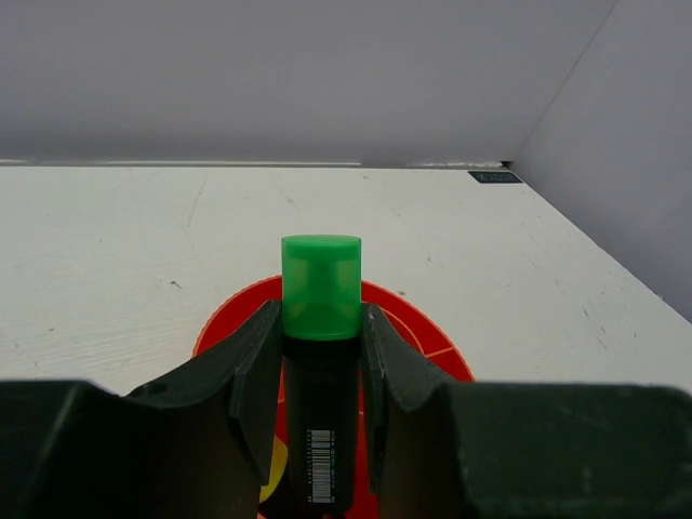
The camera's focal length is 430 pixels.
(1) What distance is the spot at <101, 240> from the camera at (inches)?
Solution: 13.8 in.
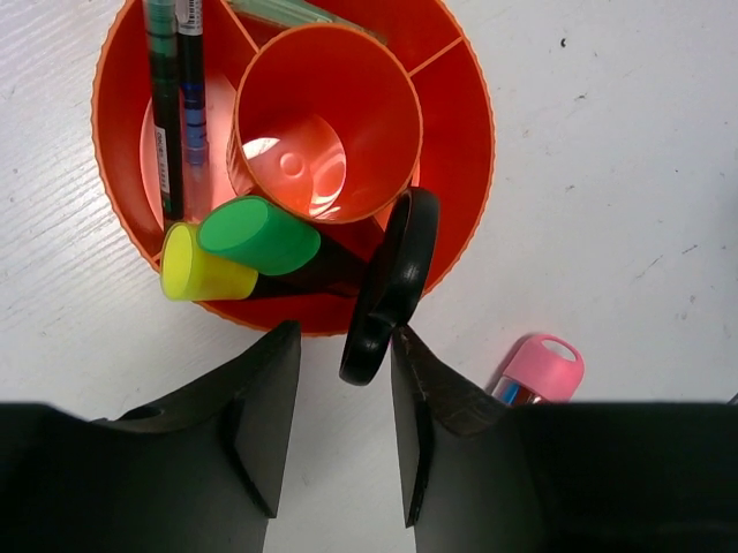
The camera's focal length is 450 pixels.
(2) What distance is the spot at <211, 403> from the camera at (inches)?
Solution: 3.2 in.
